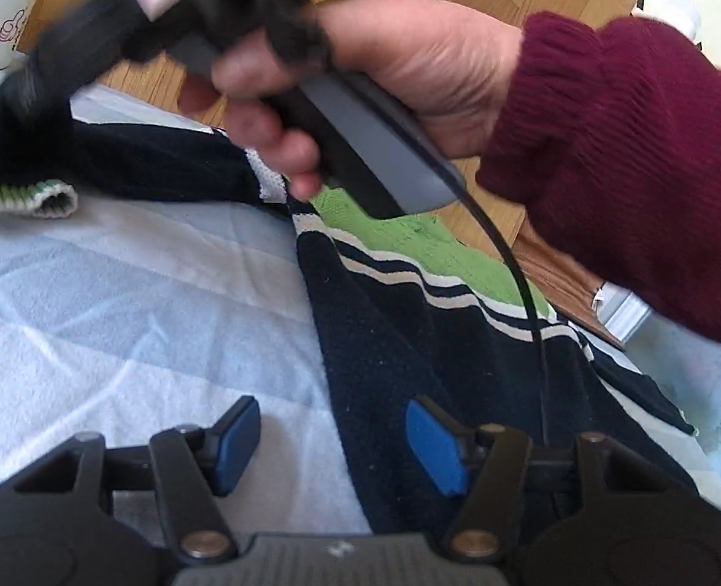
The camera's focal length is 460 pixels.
Input: Say how far point (2, 45) is from point (248, 27). Report lengths in centimetres.
Output: 34 centimeters
Input: Say how far point (537, 472) is from point (706, 392). Report lengths in centimetres.
Output: 79 centimeters
Input: Say how far point (562, 313) is from point (347, 364). Report lengths in centimetres.
Output: 52 centimeters
Input: Which is at a greater distance from the camera, point (562, 313) or point (435, 276)?
Output: Point (562, 313)
Input: What depth would a depth sensor at the camera report for point (2, 45)? Report lengths in centimetres.
Output: 26 centimeters
